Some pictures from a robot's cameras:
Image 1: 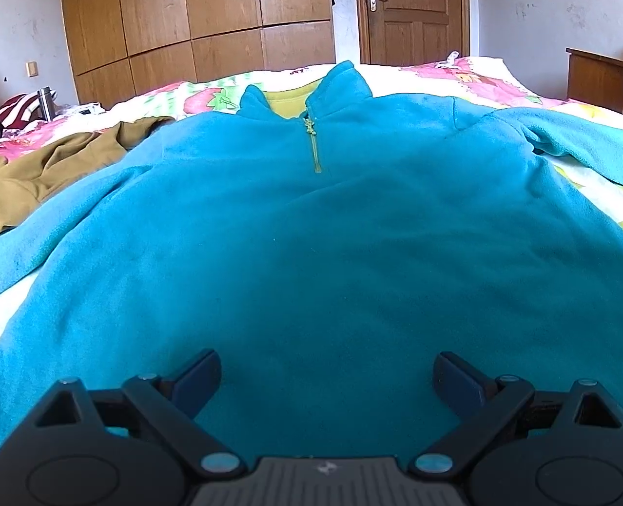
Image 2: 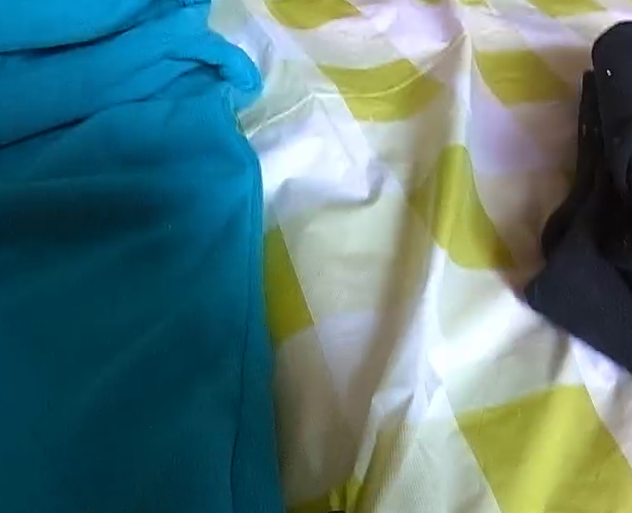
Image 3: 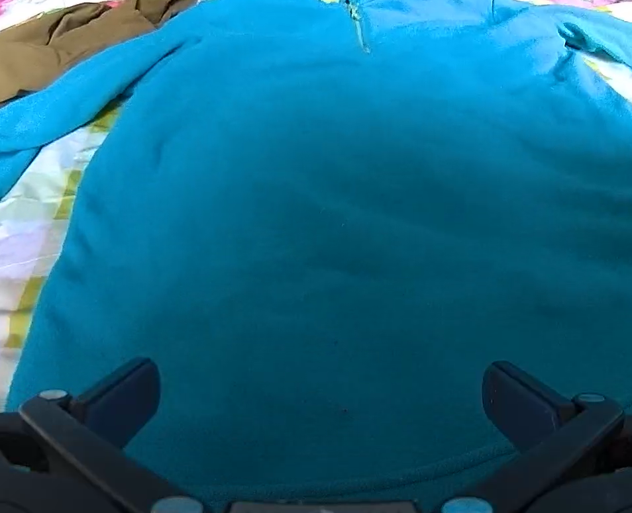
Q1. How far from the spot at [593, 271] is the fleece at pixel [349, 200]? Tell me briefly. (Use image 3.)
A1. Around 140 millimetres.

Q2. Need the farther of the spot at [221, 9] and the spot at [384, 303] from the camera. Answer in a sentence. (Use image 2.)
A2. The spot at [221, 9] is further away.

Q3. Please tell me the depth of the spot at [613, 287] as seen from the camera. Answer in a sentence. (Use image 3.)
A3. It's about 213 millimetres away.

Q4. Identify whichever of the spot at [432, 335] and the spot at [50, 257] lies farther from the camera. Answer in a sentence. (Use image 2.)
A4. The farther one is the spot at [50, 257].

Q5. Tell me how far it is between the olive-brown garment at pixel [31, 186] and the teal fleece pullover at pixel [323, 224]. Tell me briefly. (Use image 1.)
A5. Straight line: 358 millimetres.

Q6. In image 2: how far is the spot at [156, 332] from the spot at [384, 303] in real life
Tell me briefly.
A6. Somewhere around 77 millimetres.

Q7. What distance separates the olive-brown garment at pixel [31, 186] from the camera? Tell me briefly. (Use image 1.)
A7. About 330 millimetres from the camera.

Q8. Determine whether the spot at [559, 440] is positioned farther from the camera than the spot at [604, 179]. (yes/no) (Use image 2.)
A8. no

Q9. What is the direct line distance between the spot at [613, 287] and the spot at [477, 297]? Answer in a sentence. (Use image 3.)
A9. My estimate is 73 millimetres.

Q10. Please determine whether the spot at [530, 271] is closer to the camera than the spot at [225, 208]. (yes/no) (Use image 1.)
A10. yes

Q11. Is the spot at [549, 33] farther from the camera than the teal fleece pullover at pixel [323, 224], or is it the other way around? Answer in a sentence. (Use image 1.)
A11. The more distant is the spot at [549, 33].

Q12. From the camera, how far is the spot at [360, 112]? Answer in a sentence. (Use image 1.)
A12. The spot at [360, 112] sits about 380 millimetres away.

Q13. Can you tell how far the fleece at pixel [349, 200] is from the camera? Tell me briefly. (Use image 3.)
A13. Depth: 279 millimetres.

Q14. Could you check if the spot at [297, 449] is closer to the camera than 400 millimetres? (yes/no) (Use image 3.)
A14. yes

